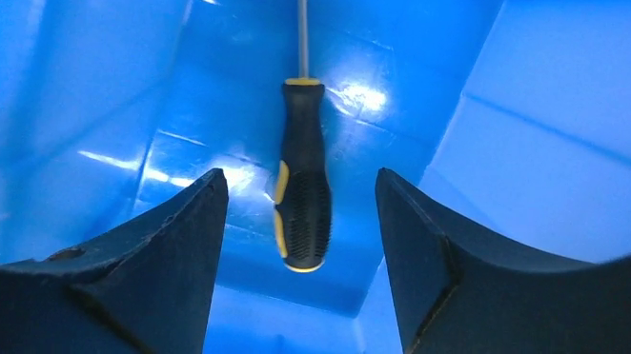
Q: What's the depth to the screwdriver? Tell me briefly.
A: 0.171 meters from the camera.
